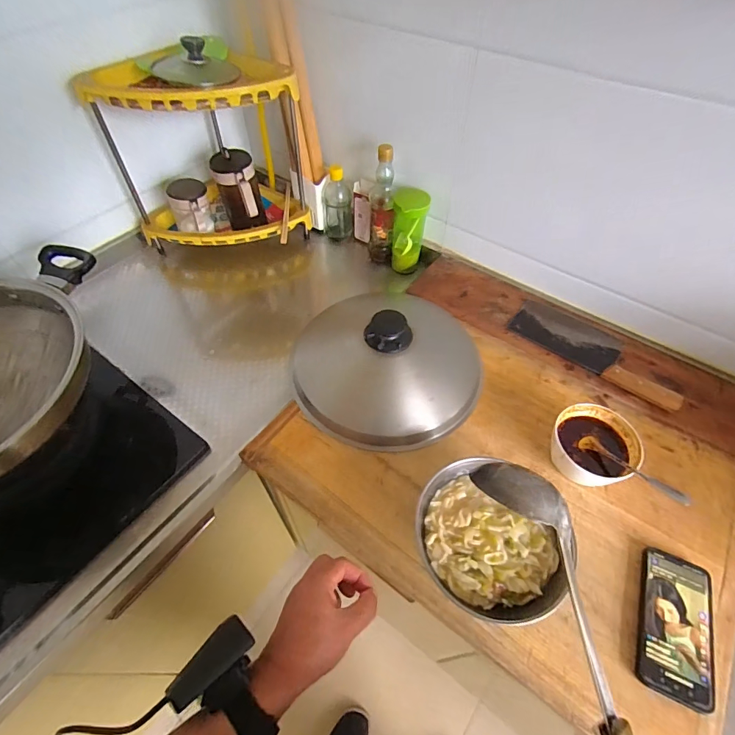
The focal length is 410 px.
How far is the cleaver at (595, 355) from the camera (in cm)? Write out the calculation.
Edges: (516, 311), (684, 399)
Actual size across the view: about 33.3 cm
Size in pixels = sqrt((684 - 516)^2 + (399 - 311)^2) = 190 px
Depth = focal length * actual size / size in pixels = 410 * 33.3 / 190 = 71.9 cm
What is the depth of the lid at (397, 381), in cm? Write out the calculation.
Edges: (290, 371), (482, 371)
Actual size across the view: about 31.8 cm
Size in pixels = 482 - 290 = 192 px
Depth = focal length * actual size / size in pixels = 410 * 31.8 / 192 = 67.9 cm
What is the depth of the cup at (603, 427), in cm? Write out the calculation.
Edges: (549, 445), (643, 446)
Actual size across the view: about 13.4 cm
Size in pixels = sqrt((643 - 549)^2 + (446 - 445)^2) = 94 px
Depth = focal length * actual size / size in pixels = 410 * 13.4 / 94 = 58.4 cm
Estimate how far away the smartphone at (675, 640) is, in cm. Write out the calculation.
Edges: (675, 555), (675, 702)
Actual size across the view: about 17.1 cm
Size in pixels = 702 - 555 = 147 px
Depth = focal length * actual size / size in pixels = 410 * 17.1 / 147 = 47.7 cm
